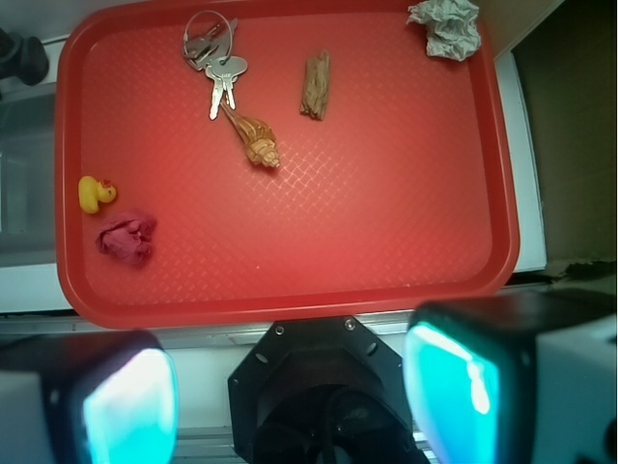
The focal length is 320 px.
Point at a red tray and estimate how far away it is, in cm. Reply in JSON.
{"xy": [386, 242], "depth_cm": 28.0}
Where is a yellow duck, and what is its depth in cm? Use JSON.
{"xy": [95, 193], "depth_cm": 26.8}
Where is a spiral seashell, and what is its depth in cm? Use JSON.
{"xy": [258, 141], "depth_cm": 27.0}
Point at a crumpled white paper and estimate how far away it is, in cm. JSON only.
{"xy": [446, 27], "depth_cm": 26.8}
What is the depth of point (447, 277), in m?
0.28
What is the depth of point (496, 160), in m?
0.27
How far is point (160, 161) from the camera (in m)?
0.28
